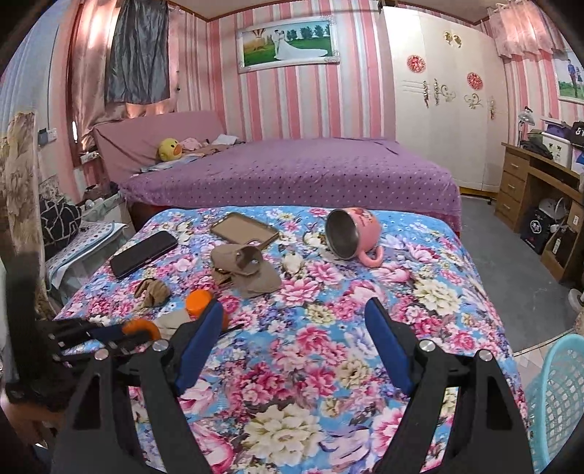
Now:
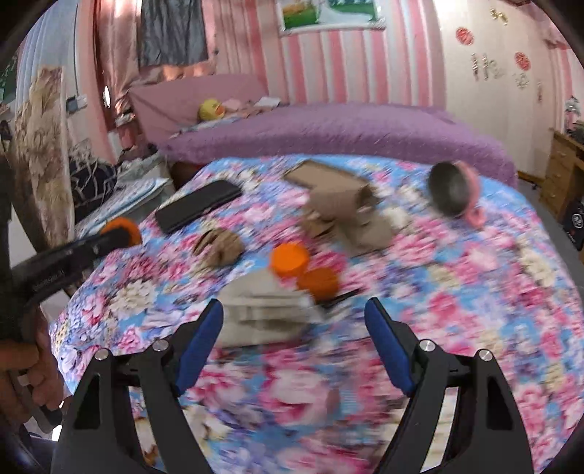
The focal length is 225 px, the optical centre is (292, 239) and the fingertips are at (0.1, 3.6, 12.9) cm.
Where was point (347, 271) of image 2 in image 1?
[238, 311]
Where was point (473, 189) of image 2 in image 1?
[364, 233]
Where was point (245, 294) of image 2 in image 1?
[163, 326]
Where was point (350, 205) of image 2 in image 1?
[233, 263]
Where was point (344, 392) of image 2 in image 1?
[221, 395]
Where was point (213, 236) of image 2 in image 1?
[146, 284]
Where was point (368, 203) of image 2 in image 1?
[256, 257]
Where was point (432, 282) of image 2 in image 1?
[305, 319]
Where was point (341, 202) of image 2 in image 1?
[229, 260]
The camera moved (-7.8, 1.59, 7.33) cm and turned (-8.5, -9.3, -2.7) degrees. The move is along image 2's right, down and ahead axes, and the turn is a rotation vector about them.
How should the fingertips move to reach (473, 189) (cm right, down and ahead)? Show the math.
Match in image 1: (364, 233)
Lens distortion: too large to triangulate
Depth by eye ≈ 20.8 cm
Right of the camera ≈ 22.7 cm
Down from the camera ≈ -6.3 cm
Offset = (right, down, depth) − fingertips = (22.7, -6.3, 20.8) − (0.1, 3.6, 12.9) = (22.6, -9.9, 7.9) cm
Is that point where the fingertips would close? no
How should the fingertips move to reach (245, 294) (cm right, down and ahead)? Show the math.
Match in image 1: (163, 326)
Lens distortion: too large to triangulate
Depth by eye ≈ 17.9 cm
Right of the camera ≈ -3.9 cm
Down from the camera ≈ 4.5 cm
Offset = (right, down, depth) − fingertips = (-3.9, 4.5, 17.9) − (0.1, 3.6, 12.9) = (-4.0, 0.9, 5.0) cm
Is that point where the fingertips would close? no
